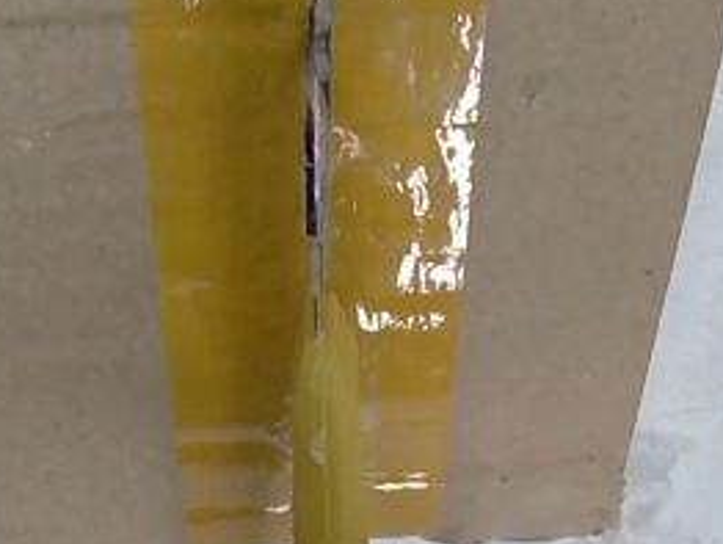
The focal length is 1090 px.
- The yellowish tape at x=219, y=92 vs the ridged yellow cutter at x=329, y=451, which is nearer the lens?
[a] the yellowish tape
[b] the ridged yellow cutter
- b
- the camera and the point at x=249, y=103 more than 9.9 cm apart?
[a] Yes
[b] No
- a
